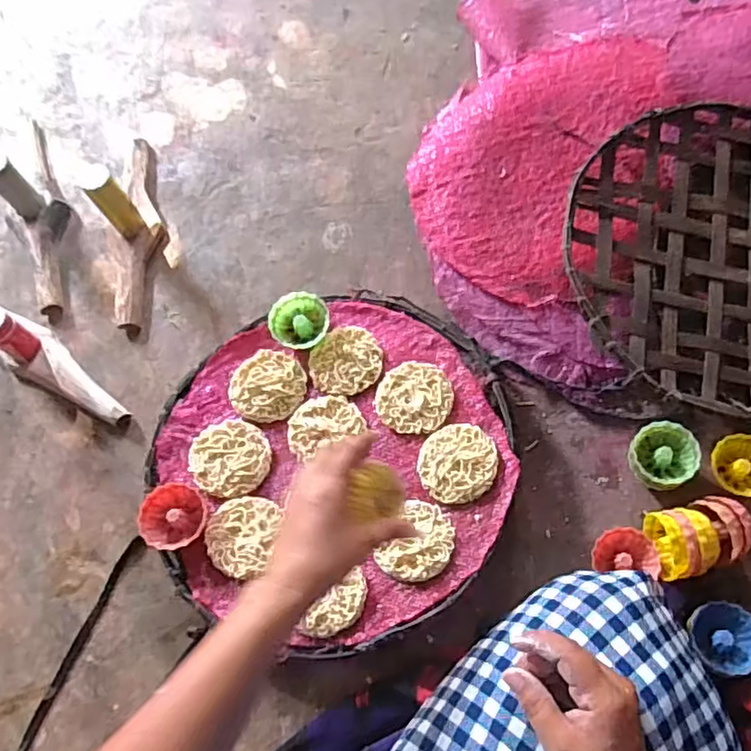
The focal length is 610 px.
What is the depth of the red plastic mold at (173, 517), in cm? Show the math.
Endpoints: (137, 517), (208, 517)
True span ≈ 6.8 cm
Span in the image = 208 - 137 = 71 px
Distance = focal length · true span / span in the image = 610 · 6.8 / 71 = 58.4 cm
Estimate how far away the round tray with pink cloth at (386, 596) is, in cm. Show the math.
Endpoints: (144, 475), (520, 475)
True span ≈ 38.2 cm
Span in the image = 520 - 144 = 376 px
Distance = focal length · true span / span in the image = 610 · 38.2 / 376 = 62.0 cm
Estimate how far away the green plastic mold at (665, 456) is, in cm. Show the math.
Endpoints: (628, 456), (701, 456)
True span ≈ 7.3 cm
Span in the image = 701 - 628 = 73 px
Distance = focal length · true span / span in the image = 610 · 7.3 / 73 = 61.0 cm
